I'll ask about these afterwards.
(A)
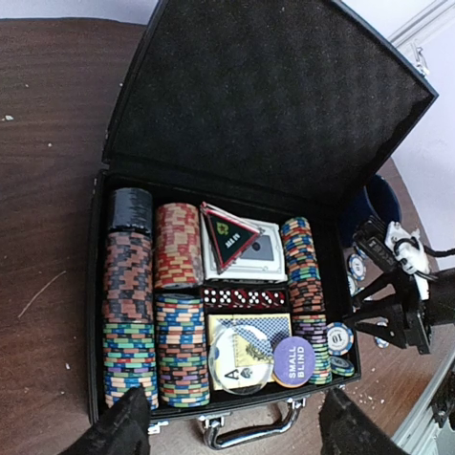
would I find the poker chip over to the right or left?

right

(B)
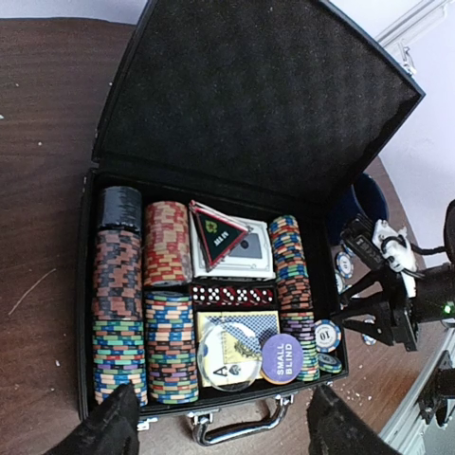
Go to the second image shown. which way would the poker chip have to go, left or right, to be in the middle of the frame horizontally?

left

